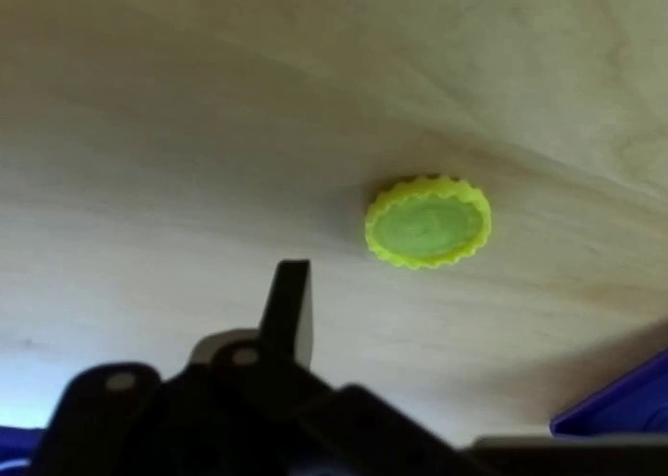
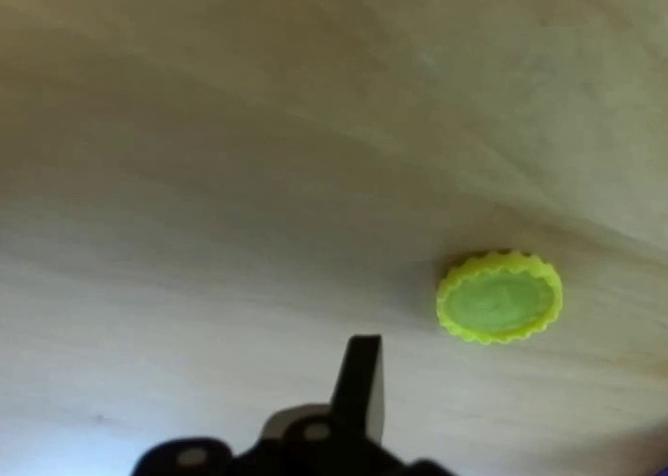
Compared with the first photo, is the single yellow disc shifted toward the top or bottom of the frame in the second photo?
Bottom
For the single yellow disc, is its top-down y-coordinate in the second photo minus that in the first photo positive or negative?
Positive
